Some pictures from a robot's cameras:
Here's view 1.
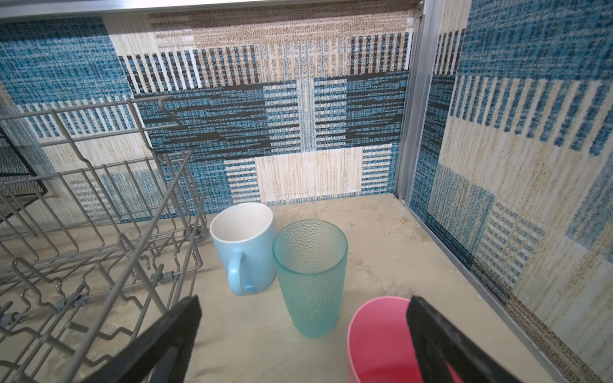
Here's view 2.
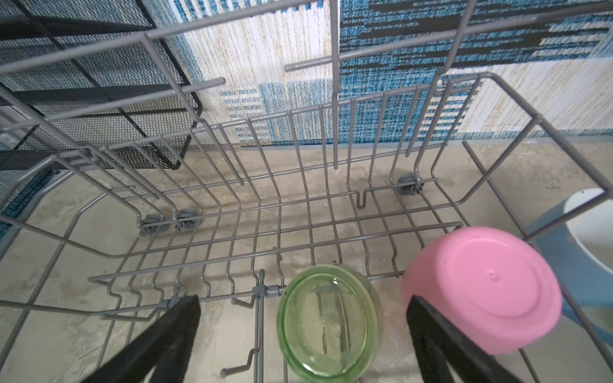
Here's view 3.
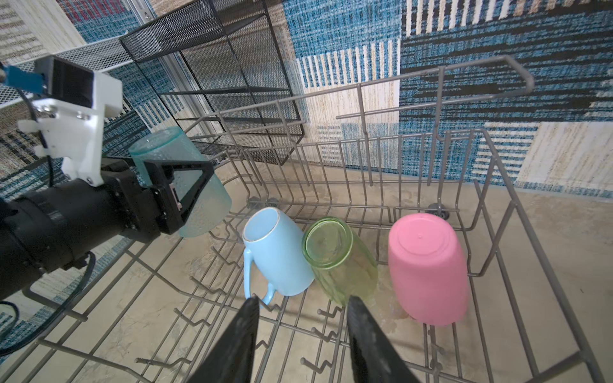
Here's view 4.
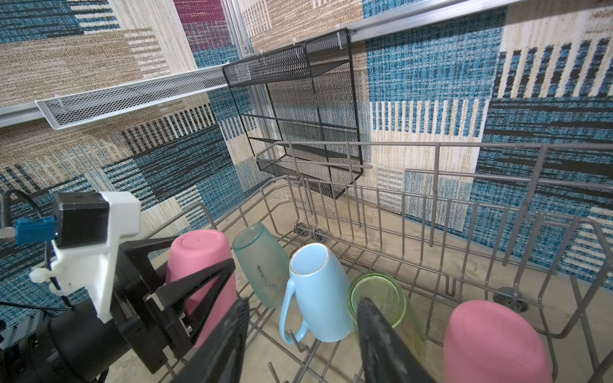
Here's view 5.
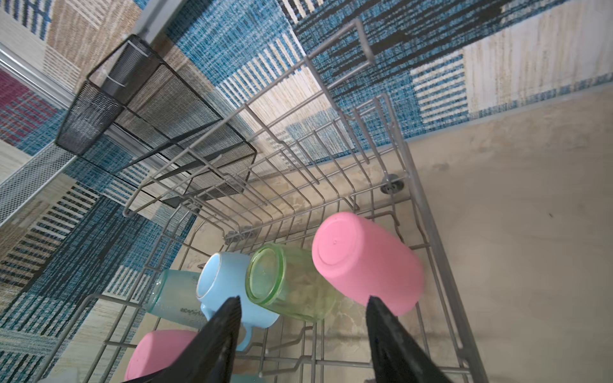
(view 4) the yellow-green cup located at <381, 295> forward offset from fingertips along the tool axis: 4 inches.
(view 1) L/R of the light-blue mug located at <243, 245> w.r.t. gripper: Left.
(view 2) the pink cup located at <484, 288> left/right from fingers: Right: 4 inches.
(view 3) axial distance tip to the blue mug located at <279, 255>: 6 inches.
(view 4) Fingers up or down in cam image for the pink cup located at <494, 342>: Down.
